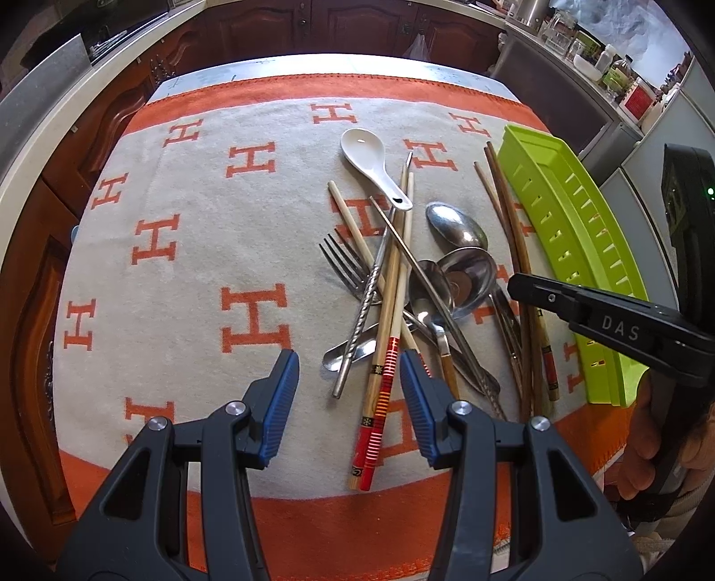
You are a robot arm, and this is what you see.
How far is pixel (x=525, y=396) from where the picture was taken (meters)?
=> 0.156m
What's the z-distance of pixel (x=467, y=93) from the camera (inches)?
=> 13.0in
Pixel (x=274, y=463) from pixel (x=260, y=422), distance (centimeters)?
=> 9.1cm
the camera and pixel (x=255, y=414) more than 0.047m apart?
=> yes
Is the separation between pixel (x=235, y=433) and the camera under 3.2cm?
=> no
